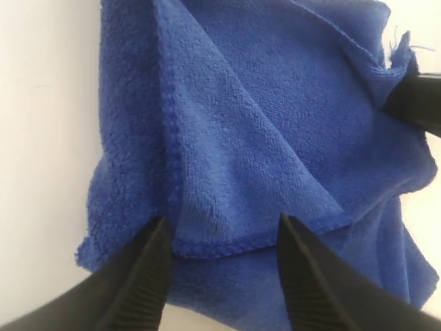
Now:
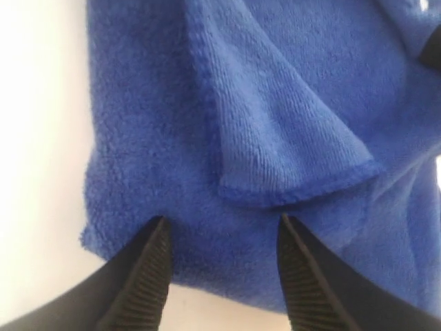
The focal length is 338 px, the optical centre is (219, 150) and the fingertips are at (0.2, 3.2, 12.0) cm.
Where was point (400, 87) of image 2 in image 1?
[368, 131]
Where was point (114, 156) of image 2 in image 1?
[118, 172]
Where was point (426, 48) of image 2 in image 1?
[389, 100]
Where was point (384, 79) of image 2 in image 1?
[355, 124]
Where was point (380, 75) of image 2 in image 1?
[351, 120]
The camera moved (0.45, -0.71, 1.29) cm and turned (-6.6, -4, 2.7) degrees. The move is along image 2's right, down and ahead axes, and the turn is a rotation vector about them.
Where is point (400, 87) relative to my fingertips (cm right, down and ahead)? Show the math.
Same point in image 1: (368, 131)
Lens distortion: small
Without the rotation = (368, 131) rotated by (6.6, 4, -2.7) degrees = (398, 82)
Parallax in y = 82 - 87 = -5 px, too small to triangulate
Depth by eye ≈ 17.7 cm
Right of the camera ≈ 9.3 cm
Down from the camera ≈ -3.2 cm
Offset = (right, down, depth) - fingertips = (9.3, -3.2, 17.7) - (0.2, 3.2, 12.0) = (9.1, -6.4, 5.7) cm
Is that point where the fingertips would close? no
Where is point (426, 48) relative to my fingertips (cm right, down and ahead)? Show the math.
Same point in image 1: (389, 100)
Lens distortion: small
Without the rotation = (389, 100) rotated by (6.6, 4, -2.7) degrees = (421, 47)
Parallax in x = 421 - 426 = -5 px, too small to triangulate
Depth by eye ≈ 17.3 cm
Right of the camera ≈ 10.4 cm
Down from the camera ≈ -5.1 cm
Offset = (right, down, depth) - fingertips = (10.4, -5.1, 17.3) - (0.2, 3.2, 12.0) = (10.2, -8.3, 5.3) cm
Is that point where the fingertips would close? no
